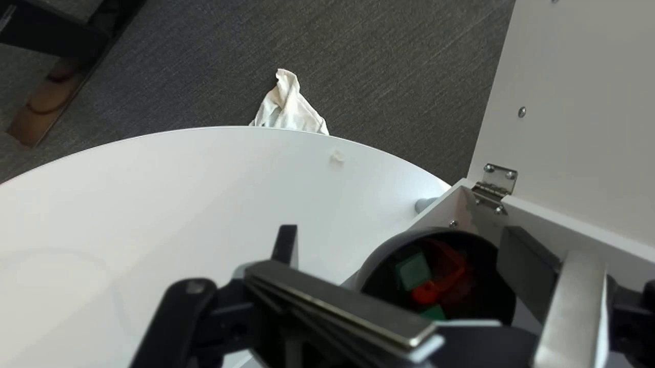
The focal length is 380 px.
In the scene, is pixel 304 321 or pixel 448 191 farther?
pixel 448 191

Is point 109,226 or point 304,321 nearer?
point 304,321

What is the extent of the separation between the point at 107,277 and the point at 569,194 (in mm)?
463

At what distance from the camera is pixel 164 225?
0.416m

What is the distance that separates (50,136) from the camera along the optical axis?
1.061 metres

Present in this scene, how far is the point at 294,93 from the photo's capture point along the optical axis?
1.129 meters

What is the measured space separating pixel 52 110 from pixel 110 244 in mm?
849

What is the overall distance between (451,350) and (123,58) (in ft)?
3.898

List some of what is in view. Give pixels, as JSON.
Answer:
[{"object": "bowl", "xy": [484, 286]}]

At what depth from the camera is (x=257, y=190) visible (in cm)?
42.5

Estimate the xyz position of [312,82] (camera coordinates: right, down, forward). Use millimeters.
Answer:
(-46, -315, 1164)

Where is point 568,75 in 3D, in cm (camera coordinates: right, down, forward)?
(20.8, -9.4, 32.5)

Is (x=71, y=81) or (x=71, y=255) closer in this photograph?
(x=71, y=255)

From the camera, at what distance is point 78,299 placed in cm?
41.9

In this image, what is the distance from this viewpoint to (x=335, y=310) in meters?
0.085

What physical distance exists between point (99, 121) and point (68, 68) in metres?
0.151

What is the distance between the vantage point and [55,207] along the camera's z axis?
39.2 centimetres

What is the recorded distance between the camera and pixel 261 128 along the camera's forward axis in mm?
410
